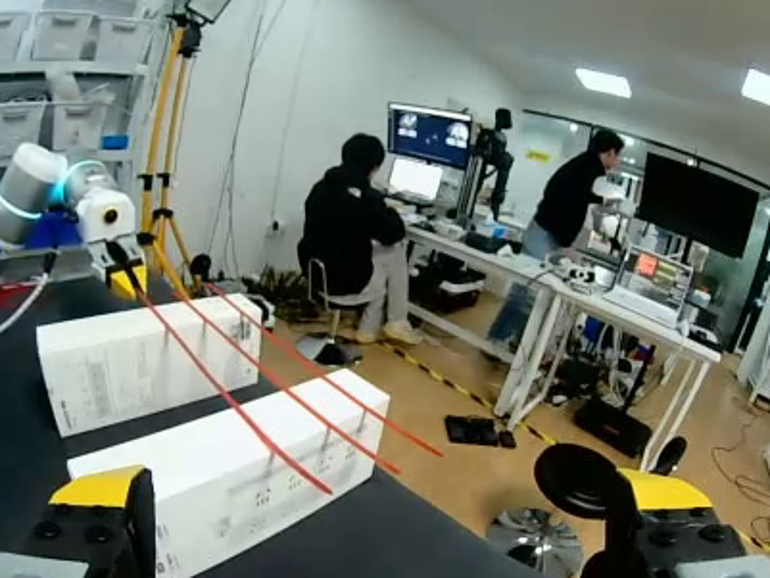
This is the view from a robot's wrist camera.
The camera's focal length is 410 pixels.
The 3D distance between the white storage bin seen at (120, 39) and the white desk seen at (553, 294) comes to 2.253 meters.
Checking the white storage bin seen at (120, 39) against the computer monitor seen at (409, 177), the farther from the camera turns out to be the computer monitor.
